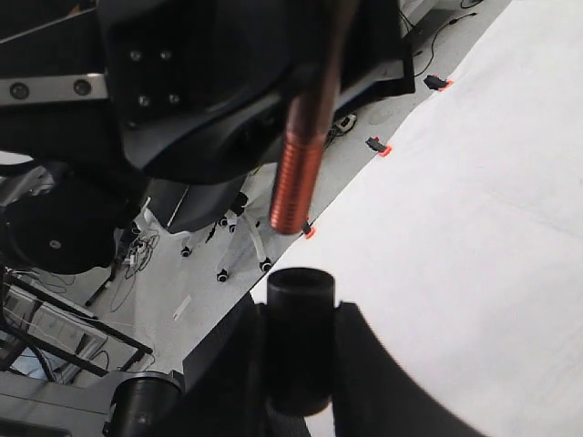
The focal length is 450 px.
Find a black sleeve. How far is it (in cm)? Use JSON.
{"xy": [298, 341], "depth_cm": 10.2}
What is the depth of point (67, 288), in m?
3.771
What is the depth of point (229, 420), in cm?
7.1
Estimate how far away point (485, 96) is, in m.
0.587
